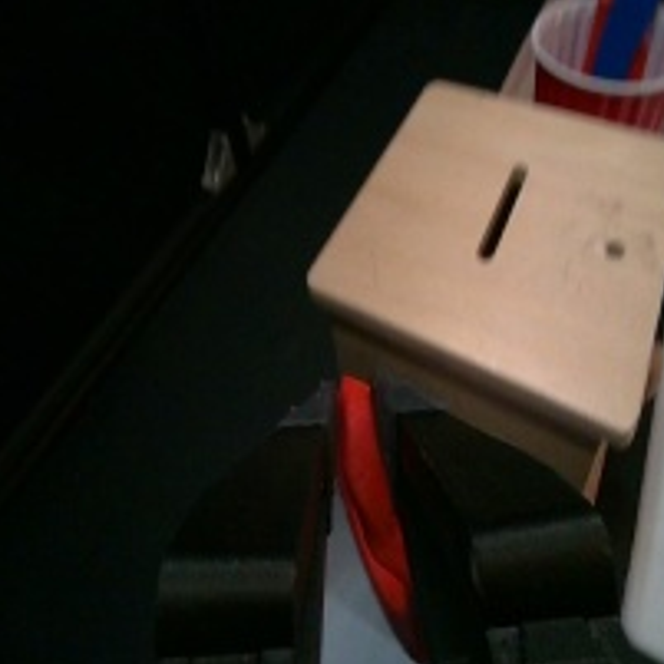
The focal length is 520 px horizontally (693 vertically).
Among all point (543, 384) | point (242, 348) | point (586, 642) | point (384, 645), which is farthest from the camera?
point (242, 348)

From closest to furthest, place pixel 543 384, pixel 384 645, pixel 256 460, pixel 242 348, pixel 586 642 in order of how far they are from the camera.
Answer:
pixel 586 642 → pixel 256 460 → pixel 543 384 → pixel 384 645 → pixel 242 348

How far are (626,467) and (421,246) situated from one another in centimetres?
18.2

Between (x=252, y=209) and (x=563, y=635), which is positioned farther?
(x=252, y=209)

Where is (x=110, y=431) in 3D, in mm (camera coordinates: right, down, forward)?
(-155, 52, 366)

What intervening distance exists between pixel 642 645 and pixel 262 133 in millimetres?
423

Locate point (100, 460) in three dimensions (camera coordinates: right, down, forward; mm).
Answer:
(-157, 66, 354)

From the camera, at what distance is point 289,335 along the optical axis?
38.5 cm

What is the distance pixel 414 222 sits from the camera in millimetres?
211

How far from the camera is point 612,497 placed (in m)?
0.285

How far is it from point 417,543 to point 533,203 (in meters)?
0.134

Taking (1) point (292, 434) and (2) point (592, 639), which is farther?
(1) point (292, 434)

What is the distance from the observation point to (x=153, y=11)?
38.1 cm

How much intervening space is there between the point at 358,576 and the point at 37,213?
270mm

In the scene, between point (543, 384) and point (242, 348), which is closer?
point (543, 384)

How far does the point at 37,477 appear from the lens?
35.6 centimetres

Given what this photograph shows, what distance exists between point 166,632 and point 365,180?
0.420 meters

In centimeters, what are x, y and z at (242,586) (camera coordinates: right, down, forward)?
(-1.2, 2.6, 7.1)

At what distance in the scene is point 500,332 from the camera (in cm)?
17.6

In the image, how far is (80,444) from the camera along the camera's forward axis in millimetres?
364

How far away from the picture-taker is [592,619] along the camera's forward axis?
71 millimetres

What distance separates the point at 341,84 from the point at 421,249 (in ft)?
1.293

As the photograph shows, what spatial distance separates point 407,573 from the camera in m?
0.121
